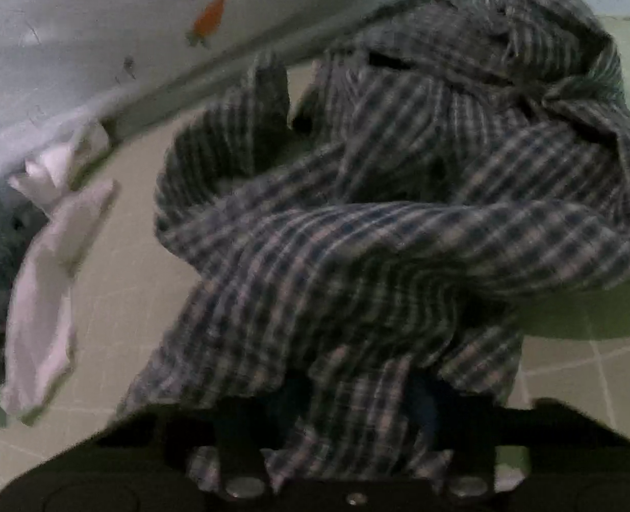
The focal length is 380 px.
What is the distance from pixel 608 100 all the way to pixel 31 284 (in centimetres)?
52.0

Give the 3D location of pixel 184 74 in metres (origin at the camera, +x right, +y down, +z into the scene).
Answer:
(-0.170, -0.232, 0.430)

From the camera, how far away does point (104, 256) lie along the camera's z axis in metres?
0.357

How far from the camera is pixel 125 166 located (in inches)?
18.29

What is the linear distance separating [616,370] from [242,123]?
262 millimetres

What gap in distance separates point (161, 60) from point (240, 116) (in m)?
0.260

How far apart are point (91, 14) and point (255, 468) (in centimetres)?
50.4

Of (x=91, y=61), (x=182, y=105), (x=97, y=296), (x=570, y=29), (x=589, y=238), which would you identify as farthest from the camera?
(x=182, y=105)

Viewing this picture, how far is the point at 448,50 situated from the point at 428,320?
0.813ft

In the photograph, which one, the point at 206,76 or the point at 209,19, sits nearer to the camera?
the point at 209,19

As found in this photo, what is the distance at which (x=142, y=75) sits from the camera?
0.421 m

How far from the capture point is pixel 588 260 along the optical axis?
118 mm

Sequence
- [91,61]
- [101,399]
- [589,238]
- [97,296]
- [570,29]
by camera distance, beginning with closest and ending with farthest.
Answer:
1. [589,238]
2. [570,29]
3. [101,399]
4. [97,296]
5. [91,61]

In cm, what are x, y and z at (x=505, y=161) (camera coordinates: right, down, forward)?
(10.0, -5.3, 18.2)

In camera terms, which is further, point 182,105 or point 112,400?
point 182,105

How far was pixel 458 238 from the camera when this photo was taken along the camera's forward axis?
129mm

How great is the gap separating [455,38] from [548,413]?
0.321 m

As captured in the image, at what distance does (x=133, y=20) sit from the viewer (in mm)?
349

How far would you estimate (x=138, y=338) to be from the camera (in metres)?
0.267

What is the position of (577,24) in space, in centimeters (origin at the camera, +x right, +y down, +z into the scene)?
(18.1, -17.5, 19.0)

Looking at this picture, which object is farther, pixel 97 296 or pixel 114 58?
pixel 114 58

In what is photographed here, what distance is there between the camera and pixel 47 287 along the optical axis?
0.328 m

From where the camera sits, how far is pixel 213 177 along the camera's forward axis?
0.257m
